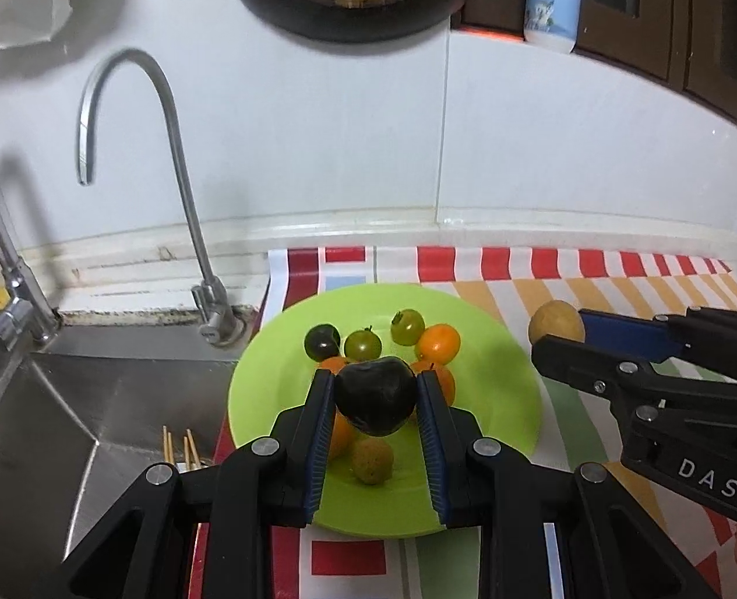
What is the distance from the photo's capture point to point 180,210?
345mm

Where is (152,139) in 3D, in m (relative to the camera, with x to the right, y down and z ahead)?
(-0.222, -0.161, 0.290)

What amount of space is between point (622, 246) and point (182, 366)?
0.54 metres

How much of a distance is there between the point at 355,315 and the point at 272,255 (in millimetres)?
120

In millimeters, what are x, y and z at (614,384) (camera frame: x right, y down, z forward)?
(84, 30, 99)

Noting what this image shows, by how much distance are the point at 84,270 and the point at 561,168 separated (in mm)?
598

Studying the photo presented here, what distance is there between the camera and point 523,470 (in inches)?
2.77

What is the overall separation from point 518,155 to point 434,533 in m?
0.35

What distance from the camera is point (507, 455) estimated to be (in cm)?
7.6

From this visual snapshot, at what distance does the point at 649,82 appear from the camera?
26.4cm

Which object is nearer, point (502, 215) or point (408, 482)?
point (408, 482)

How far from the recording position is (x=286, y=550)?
16.5cm

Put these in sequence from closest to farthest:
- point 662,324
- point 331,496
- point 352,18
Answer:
point 662,324 < point 331,496 < point 352,18

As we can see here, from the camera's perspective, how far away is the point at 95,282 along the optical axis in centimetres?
36.6

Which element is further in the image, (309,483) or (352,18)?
(352,18)

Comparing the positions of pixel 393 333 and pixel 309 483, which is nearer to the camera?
pixel 309 483

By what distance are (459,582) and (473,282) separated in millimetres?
284

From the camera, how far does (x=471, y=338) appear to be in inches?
11.09

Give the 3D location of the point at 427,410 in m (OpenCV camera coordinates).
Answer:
(0.018, 0.034, 0.105)

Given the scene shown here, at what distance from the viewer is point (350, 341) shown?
26.2cm

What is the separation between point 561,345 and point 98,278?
0.49m

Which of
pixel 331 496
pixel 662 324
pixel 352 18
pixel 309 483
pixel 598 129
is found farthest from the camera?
pixel 598 129

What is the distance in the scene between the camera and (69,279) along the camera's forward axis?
14.20 inches
